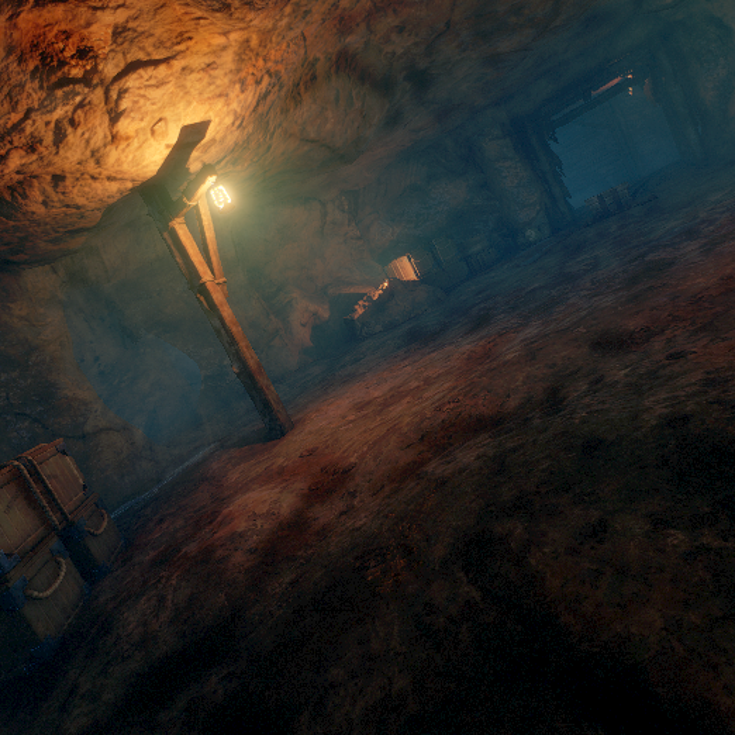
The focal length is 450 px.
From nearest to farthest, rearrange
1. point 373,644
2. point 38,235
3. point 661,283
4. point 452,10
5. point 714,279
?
1. point 373,644
2. point 714,279
3. point 661,283
4. point 38,235
5. point 452,10

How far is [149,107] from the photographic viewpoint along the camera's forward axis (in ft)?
16.7

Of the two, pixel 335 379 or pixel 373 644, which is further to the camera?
pixel 335 379

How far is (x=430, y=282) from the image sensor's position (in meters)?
16.0

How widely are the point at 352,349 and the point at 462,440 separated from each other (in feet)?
31.2

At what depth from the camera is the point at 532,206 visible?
1692 centimetres

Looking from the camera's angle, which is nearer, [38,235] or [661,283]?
[661,283]

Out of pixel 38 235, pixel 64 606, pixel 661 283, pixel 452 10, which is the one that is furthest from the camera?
pixel 452 10

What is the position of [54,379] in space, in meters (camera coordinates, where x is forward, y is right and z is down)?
(8.50, -6.18, 0.23)

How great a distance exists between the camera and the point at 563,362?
4.76 metres

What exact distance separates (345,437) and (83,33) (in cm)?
506

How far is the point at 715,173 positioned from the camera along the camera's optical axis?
1210 cm

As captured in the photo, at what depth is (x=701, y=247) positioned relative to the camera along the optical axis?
6659 millimetres

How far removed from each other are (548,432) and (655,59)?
58.6 ft

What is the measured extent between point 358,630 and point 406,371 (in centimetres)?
550

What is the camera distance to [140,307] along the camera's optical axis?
1419cm

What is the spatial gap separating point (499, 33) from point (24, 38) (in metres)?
8.23

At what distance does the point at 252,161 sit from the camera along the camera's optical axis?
8529 mm

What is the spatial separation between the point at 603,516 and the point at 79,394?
9547mm

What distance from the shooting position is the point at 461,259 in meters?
16.4

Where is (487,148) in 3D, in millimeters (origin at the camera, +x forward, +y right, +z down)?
(16640, 4396, -8106)

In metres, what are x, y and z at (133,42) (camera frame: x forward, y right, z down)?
(4.28, -2.38, -3.28)

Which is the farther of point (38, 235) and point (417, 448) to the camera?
point (38, 235)
